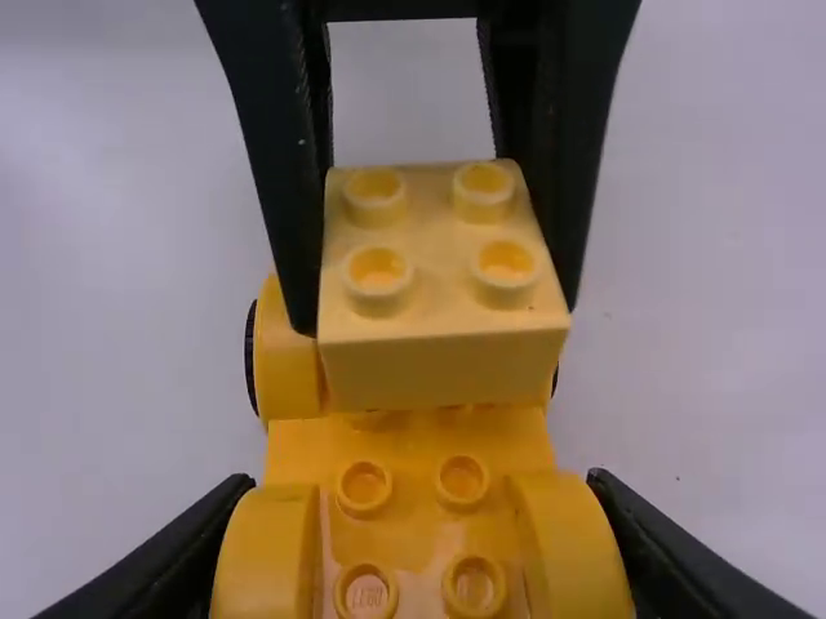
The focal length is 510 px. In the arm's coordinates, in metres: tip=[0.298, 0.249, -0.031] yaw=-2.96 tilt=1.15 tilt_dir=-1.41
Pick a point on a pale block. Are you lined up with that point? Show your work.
Pale block: at (439, 355)
Where the gripper would land, going straight down: (418, 500)
Error right in the picture ≈ 0.001 m
Error up in the picture ≈ 0.008 m
Picture right, in the arm's axes = (cos(yaw), sin(yaw)) = (cos(-2.96), sin(-2.96)) = (-0.984, -0.181)
Picture up, in the arm's axes = (-sin(yaw), cos(yaw)) = (0.181, -0.984)
Move = error right × picture right + error up × picture up = 0.001 × (-0.984, -0.181) + 0.008 × (0.181, -0.984) = (0.000, -0.008) m
Goal = tip + move = (0.298, 0.249) + (0.000, -0.008) = (0.298, 0.241) m
Distance to move = √(0.000² + (-0.008)²) = 0.008 m
Lined up (within 0.02 m)? 0.008 < 0.02, so yes
